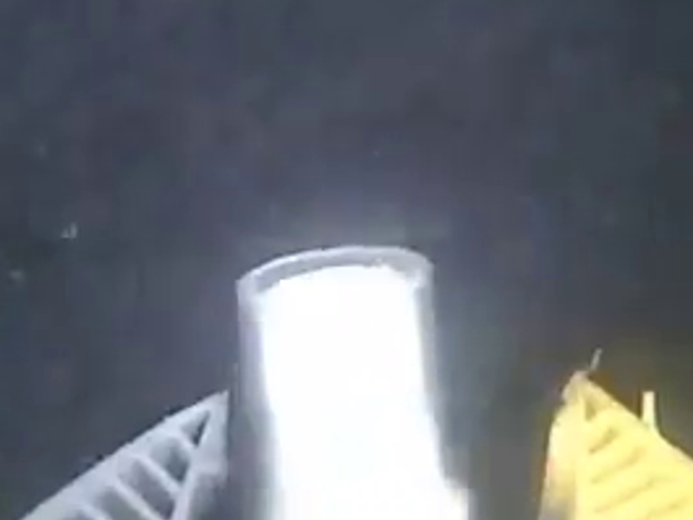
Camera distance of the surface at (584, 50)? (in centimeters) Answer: 11.5 cm
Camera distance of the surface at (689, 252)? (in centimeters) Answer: 12.5 cm
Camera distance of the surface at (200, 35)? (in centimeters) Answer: 11.3 cm
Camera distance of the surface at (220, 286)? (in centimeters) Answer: 12.3 cm
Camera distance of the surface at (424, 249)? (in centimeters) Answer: 12.3 cm
